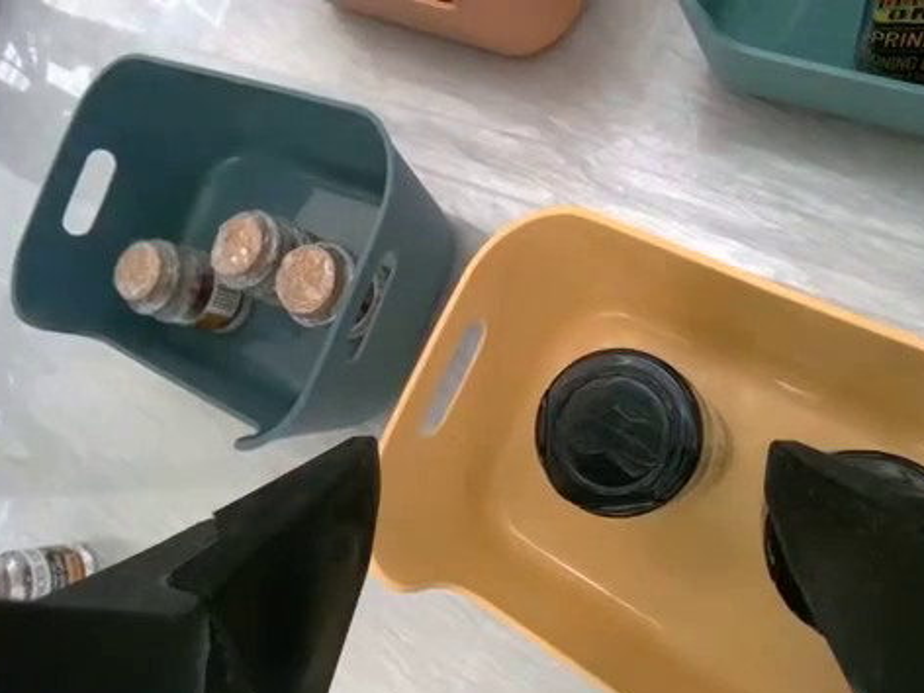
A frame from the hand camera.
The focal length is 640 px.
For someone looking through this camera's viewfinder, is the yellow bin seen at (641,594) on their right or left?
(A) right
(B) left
(A)

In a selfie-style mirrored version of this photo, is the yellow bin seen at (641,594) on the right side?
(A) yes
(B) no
(B)

